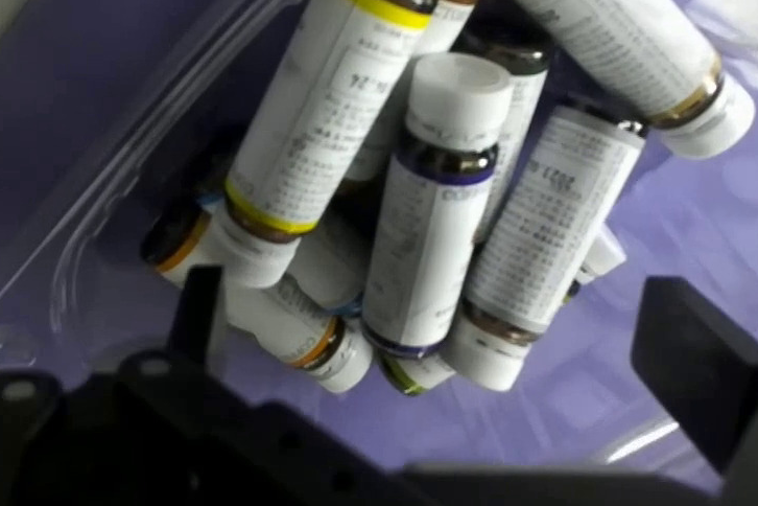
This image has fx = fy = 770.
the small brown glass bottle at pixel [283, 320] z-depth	22.3 centimetres
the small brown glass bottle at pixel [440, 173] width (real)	2.3 centimetres
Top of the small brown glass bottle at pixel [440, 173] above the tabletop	4.5 centimetres
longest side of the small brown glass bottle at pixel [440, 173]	7.9 centimetres
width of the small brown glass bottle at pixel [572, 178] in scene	2.4 centimetres
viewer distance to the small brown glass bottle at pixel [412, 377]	23.6 centimetres
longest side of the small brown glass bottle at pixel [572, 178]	7.9 centimetres
